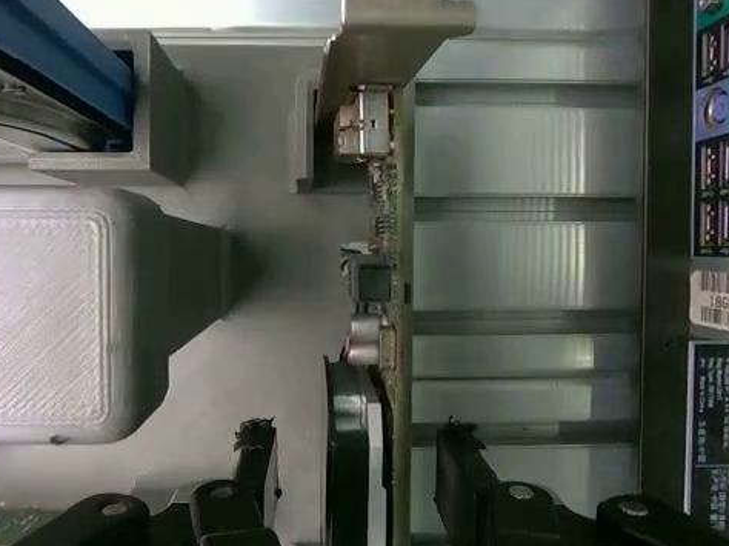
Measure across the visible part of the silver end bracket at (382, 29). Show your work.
Actual size: about 1.7 cm
Opposite edges: (340, 25), (457, 37)
Size in the image = sqrt((457 - 340)^2 + (37 - 25)^2) = 118 px
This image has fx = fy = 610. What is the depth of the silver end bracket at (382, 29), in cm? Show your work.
Depth = focal length * actual size / size in the image = 610 * 1.7 / 118 = 8.8 cm
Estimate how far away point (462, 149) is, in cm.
20.8
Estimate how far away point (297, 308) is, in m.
0.204
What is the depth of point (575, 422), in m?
0.211
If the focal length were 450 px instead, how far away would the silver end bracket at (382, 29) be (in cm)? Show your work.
Depth = focal length * actual size / size in the image = 450 * 1.7 / 118 = 6.5 cm
